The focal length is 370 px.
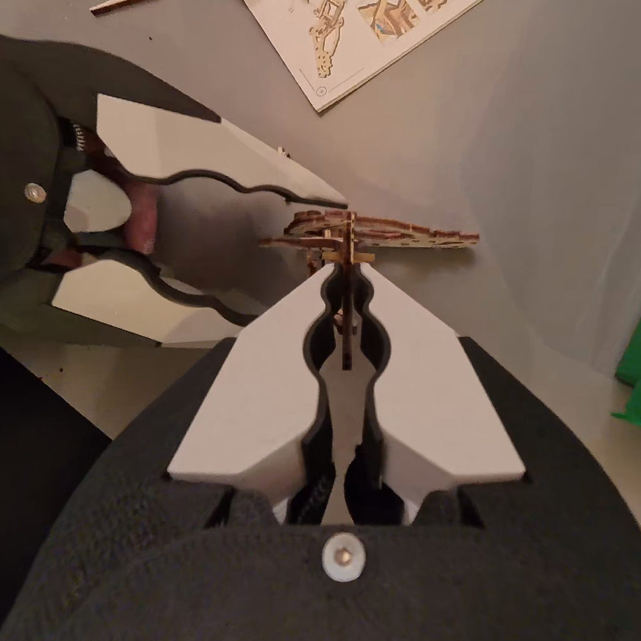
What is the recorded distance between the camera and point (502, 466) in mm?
64

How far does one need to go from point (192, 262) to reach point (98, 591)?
0.655ft

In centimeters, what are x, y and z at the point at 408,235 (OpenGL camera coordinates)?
(4.4, 4.2, -17.4)

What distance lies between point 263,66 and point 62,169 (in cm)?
14.8

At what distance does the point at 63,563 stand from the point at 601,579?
0.246 feet

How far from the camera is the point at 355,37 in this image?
0.21m

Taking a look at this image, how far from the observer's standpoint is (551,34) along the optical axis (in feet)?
0.59

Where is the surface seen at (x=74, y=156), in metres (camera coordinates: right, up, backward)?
(-0.085, 0.058, -0.135)

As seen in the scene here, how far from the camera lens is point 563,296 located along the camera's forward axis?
173 millimetres

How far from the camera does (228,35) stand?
232 mm

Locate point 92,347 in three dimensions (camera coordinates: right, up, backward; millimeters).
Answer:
(-141, -16, -246)

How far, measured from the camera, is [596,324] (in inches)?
6.65

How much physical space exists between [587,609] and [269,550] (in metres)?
0.04

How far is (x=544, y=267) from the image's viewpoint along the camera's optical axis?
0.18 metres

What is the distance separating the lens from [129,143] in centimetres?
13.7

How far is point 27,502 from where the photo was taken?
0.26m

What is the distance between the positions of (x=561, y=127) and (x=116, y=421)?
0.988 feet

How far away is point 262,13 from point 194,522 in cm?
27.6
